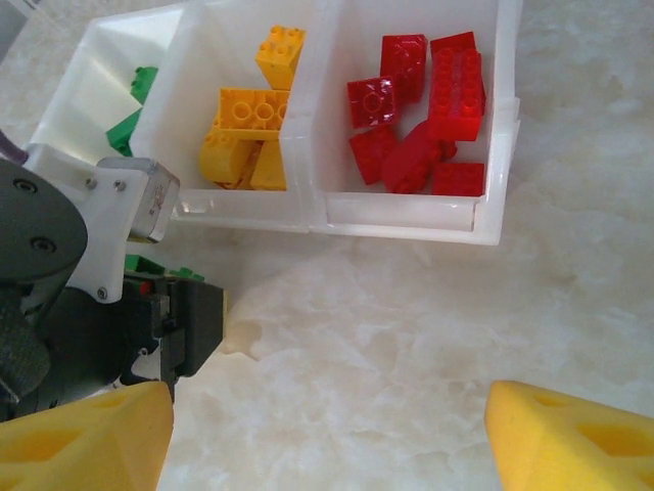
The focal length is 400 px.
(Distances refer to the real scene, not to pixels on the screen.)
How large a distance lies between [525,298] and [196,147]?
10.45 inches

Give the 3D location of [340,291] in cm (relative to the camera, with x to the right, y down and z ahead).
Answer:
(0.9, 2.9, 28.2)

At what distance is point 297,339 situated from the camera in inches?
10.96

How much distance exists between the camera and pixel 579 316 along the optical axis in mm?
230

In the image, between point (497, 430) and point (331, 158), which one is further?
point (331, 158)

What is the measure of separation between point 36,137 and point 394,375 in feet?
1.112

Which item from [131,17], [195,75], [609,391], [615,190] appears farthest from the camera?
[131,17]

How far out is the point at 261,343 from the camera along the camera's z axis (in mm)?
286

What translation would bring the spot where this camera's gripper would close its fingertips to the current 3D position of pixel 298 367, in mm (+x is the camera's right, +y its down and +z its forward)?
(-20, 44, 178)

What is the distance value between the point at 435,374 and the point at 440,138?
0.149 metres

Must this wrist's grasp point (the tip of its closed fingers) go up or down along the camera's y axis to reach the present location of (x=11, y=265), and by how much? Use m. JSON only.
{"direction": "up", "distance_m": 0.031}

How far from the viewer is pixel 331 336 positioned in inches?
10.72

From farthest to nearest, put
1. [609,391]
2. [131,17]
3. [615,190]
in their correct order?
1. [131,17]
2. [615,190]
3. [609,391]

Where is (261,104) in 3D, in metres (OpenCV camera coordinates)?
(-0.048, -0.104, 0.289)

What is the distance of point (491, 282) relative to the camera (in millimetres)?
253

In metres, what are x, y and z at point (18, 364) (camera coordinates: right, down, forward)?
(-0.096, 0.036, 0.124)

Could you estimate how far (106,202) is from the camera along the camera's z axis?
197 millimetres

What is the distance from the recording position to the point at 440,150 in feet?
0.882

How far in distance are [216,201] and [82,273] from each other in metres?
0.116

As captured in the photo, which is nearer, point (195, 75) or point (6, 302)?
point (6, 302)

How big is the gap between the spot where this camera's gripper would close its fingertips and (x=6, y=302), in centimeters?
8.5

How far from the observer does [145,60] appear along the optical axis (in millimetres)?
392

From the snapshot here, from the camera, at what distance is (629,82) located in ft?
0.892

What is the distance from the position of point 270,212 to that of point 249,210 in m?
0.016

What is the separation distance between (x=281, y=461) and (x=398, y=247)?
15.9cm

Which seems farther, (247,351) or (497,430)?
(247,351)

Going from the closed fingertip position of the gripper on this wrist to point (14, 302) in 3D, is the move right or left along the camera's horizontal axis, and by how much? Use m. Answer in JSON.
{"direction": "left", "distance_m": 0.081}
